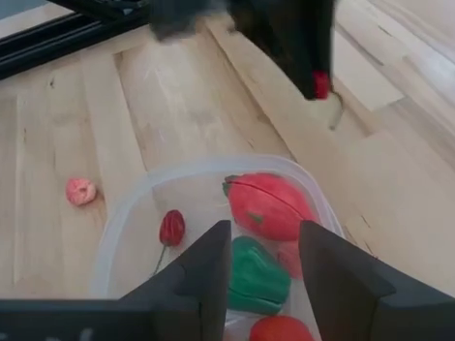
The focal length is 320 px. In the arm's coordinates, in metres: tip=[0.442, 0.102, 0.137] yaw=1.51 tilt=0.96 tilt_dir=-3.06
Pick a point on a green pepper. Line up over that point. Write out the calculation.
Green pepper: pixel (257, 276)
Going straight down, the gripper lands at: (295, 310)
Offset right in the image ≈ -0.020 m
Offset up in the image ≈ 0.012 m
Image right, in the arm's axes = (cos(yaw), sin(yaw)) = (cos(1.51), sin(1.51)) = (0.061, 0.998)
Image up, in the arm's axes = (-sin(yaw), cos(yaw)) = (-0.998, 0.061)
Move = offset right * image right + offset up * image up = -0.020 * (0.061, 0.998) + 0.012 * (-0.998, 0.061) = (-0.013, -0.019) m
New position = tip + move = (0.442, 0.102) + (-0.013, -0.019) = (0.429, 0.083) m
Distance to move = sqrt((-0.013)^2 + (-0.019)^2) = 0.023 m
Lined up before moving (within 0.02 m)? 0.023 >= 0.02, so no
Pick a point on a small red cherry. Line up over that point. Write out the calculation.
Small red cherry: pixel (170, 228)
Going straight down, the gripper lands at: (295, 310)
Offset right in the image ≈ -0.092 m
Offset up in the image ≈ 0.060 m
Image right, in the arm's axes = (cos(yaw), sin(yaw)) = (cos(1.51), sin(1.51)) = (0.061, 0.998)
Image up, in the arm's axes = (-sin(yaw), cos(yaw)) = (-0.998, 0.061)
Move = offset right * image right + offset up * image up = -0.092 * (0.061, 0.998) + 0.060 * (-0.998, 0.061) = (-0.065, -0.088) m
New position = tip + move = (0.442, 0.102) + (-0.065, -0.088) = (0.377, 0.014) m
Distance to move = sqrt((-0.065)^2 + (-0.088)^2) = 0.109 m
Lined up before moving (within 0.02 m)? 0.109 >= 0.02, so no
